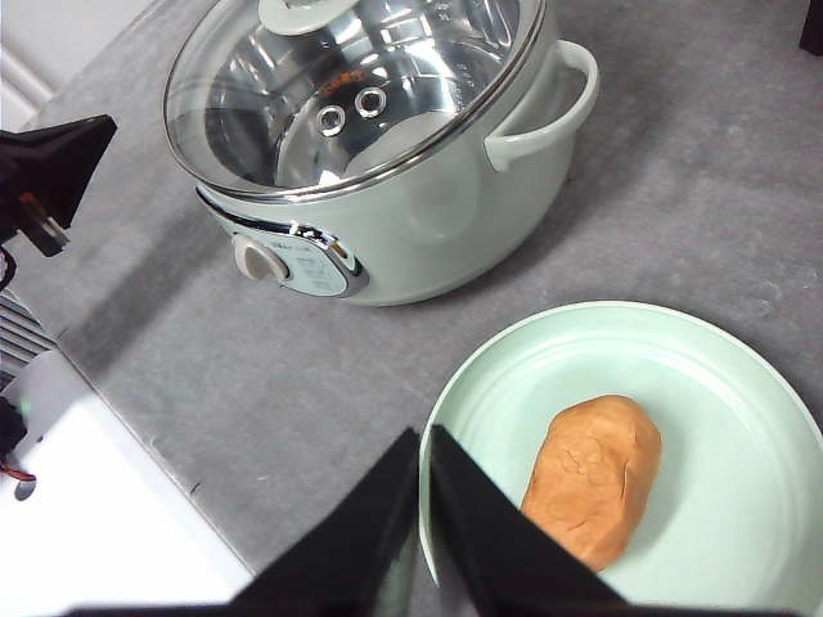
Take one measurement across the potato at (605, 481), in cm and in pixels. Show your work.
Real span ≈ 5.5 cm
Endpoints: (537, 457), (648, 497)
Apparent span = √((648 − 537)² + (497 − 457)²) = 118 px
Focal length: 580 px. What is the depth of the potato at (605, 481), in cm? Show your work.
Depth = focal length × real span ÷ apparent span = 580 × 5.5 ÷ 118 = 27.0 cm
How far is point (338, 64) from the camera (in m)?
0.446
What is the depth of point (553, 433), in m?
0.286
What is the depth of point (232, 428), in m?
0.408
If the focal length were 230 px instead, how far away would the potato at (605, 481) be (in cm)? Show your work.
Depth = focal length × real span ÷ apparent span = 230 × 5.5 ÷ 118 = 10.7 cm
